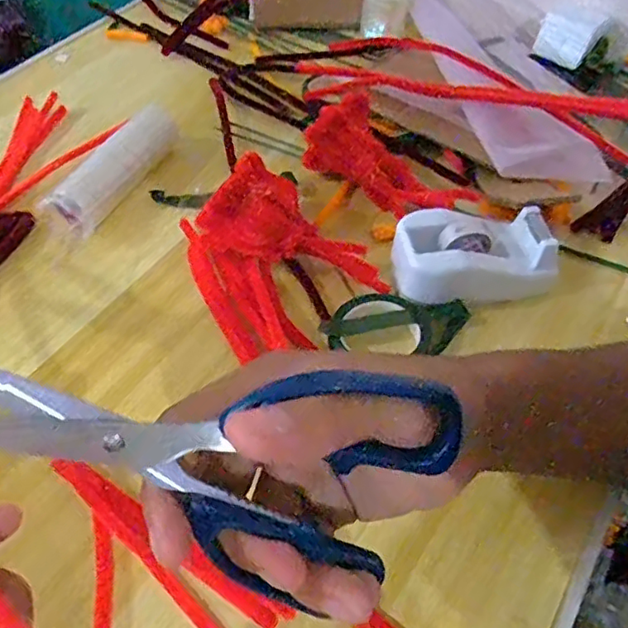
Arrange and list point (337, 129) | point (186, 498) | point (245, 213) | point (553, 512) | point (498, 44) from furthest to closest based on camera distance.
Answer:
point (498, 44) → point (337, 129) → point (245, 213) → point (553, 512) → point (186, 498)

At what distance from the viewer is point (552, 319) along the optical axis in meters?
0.388

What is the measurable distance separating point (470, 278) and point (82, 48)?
0.435m

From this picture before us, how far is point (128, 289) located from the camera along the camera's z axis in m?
0.401

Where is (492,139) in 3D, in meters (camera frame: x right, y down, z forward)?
(0.134, -0.131, 0.452)

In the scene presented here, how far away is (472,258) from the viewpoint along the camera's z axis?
368mm

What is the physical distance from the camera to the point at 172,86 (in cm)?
53.5

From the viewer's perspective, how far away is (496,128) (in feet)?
1.493

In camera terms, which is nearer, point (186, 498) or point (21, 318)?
point (186, 498)

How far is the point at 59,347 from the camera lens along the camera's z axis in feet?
1.222

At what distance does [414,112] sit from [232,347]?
249mm

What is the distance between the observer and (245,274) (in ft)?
1.296

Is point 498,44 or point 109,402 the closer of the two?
point 109,402

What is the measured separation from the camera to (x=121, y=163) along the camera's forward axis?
1.433 ft

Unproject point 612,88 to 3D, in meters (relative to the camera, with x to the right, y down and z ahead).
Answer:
(0.262, -0.198, 0.531)

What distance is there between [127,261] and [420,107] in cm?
25.7

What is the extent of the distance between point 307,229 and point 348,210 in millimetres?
64

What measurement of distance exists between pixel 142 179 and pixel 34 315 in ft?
0.424

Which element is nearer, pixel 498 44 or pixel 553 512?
pixel 553 512

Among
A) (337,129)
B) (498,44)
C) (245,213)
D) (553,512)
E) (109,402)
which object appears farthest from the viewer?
(498,44)

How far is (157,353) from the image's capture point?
37.0 cm

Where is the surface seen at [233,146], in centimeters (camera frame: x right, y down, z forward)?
(-6.5, -13.5, 48.4)

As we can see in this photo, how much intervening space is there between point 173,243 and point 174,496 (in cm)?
24.8
